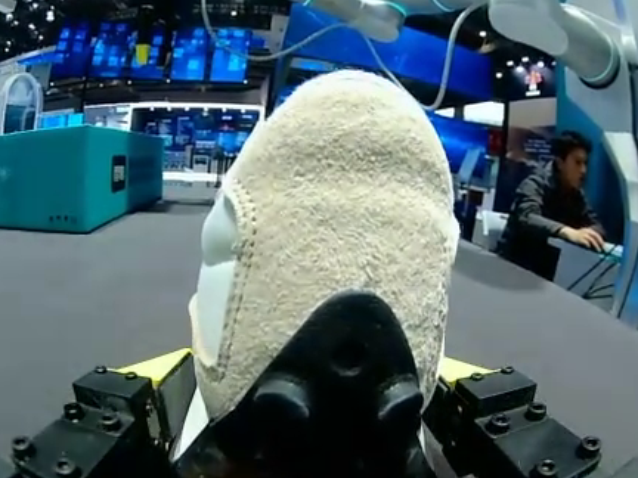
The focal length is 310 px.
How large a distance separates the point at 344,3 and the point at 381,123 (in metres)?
0.72

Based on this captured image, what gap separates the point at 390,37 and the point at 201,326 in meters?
0.79

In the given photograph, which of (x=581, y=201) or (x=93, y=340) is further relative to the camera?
(x=581, y=201)

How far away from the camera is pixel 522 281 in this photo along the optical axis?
0.33 metres

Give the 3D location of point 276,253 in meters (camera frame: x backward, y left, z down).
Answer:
(-0.052, 0.007, 0.002)

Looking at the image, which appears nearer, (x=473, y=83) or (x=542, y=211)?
(x=542, y=211)

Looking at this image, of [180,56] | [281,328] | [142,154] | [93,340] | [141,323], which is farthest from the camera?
[180,56]

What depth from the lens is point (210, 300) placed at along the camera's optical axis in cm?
6.2

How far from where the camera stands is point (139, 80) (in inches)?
177.60

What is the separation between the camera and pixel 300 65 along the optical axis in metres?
2.48

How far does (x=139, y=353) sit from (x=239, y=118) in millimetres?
5736

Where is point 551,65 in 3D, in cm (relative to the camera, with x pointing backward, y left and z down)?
(-315.3, -347.4, -261.7)

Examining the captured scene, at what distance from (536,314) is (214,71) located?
5.73 m

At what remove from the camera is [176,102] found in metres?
4.87

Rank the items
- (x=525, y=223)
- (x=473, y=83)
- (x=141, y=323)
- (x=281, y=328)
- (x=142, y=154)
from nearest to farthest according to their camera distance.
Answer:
(x=281, y=328), (x=141, y=323), (x=142, y=154), (x=525, y=223), (x=473, y=83)

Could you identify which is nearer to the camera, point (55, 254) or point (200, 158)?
point (55, 254)

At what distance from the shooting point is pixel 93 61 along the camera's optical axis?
4.09m

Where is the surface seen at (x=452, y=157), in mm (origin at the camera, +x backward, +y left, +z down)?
(-2454, -1147, -708)

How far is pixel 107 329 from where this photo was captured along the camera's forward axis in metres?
0.15

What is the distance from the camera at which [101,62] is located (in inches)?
163.14

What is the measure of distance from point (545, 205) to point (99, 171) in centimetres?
160.5

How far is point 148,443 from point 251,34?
602.2 centimetres

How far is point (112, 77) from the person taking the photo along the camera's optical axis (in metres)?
4.32
